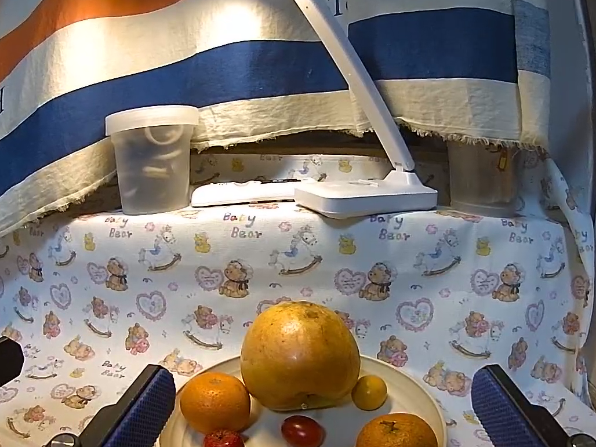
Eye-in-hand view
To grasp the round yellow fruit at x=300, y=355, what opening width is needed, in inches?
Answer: 3.2 in
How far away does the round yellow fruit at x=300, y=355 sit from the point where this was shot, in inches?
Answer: 8.5 in
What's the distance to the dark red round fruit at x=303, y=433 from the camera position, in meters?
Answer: 0.212 m
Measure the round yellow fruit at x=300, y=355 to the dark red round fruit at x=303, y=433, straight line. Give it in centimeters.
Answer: 5.4 cm
